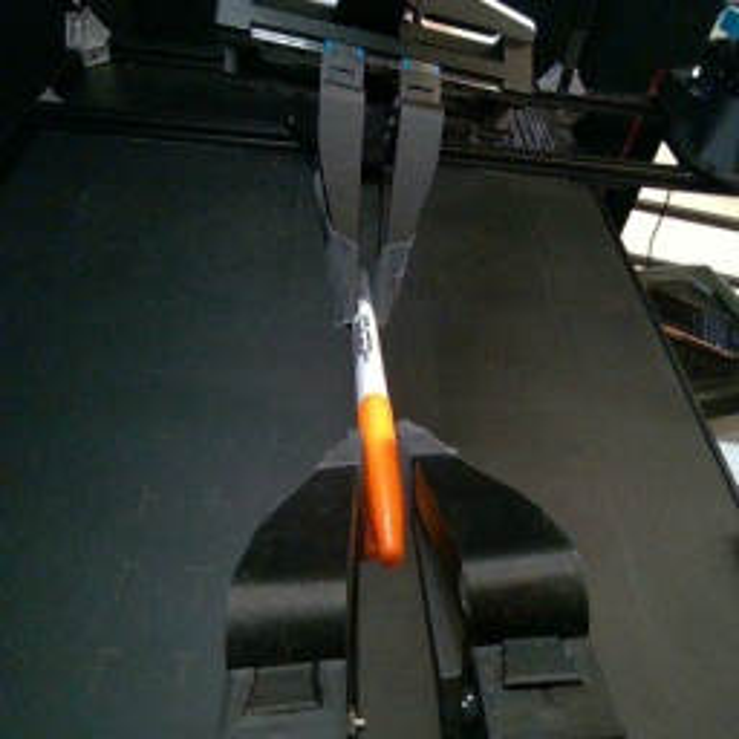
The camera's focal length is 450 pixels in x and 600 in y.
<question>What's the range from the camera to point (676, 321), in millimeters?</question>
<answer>approximately 741 millimeters</answer>
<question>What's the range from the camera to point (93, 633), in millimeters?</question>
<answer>approximately 285 millimeters</answer>
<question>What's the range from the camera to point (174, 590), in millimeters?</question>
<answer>approximately 303 millimeters</answer>
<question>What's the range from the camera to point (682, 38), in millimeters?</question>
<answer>approximately 690 millimeters</answer>
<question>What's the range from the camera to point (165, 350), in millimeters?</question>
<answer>approximately 406 millimeters</answer>
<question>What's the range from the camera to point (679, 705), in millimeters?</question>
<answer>approximately 296 millimeters</answer>
